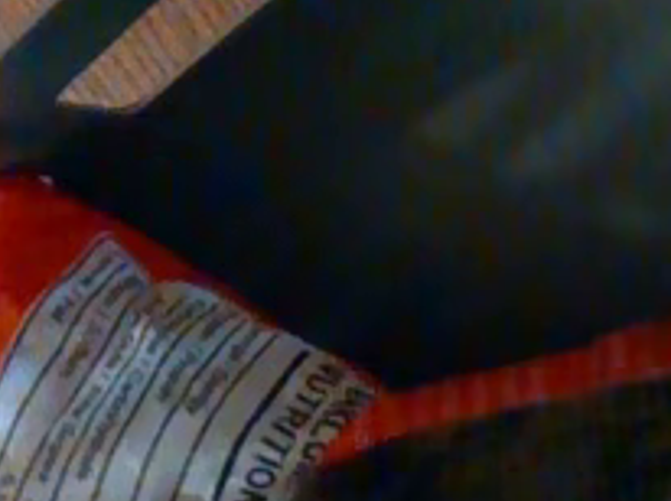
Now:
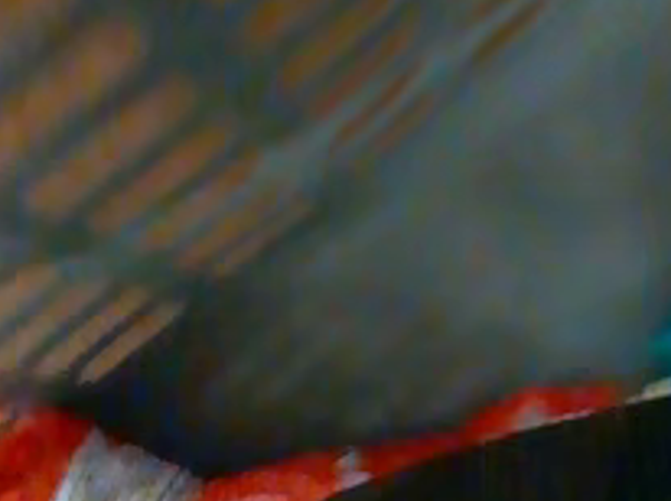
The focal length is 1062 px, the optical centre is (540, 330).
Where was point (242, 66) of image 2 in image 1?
out of view
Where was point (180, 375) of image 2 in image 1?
[336, 114]
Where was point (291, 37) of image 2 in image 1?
out of view
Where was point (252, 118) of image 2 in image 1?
out of view
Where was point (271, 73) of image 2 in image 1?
out of view
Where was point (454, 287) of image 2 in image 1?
out of view
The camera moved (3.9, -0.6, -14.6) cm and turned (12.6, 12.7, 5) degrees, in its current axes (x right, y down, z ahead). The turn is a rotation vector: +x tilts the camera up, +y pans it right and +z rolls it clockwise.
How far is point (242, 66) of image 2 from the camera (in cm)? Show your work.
Same point in image 1: out of view, so can't triangulate
Estimated depth: about 15.1 cm
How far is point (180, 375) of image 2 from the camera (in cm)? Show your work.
Same point in image 1: (336, 114)
Lens distortion: small
With the camera's turn undone = (336, 114) rotated by (-12.6, -12.7, -5) degrees = (73, 374)
Disparity in x = 73 - 180 = -107 px
Pixels from centre = 73 - 540 = -467 px
Depth = (focal length * move right - pixels from centre * move ahead) / disparity = (1062 * 3.9 - (-467) * (-14.6)) / (-107) = (4141.8 - 6818.2) / (-107) = -2676.4 / (-107) = 25.0 cm
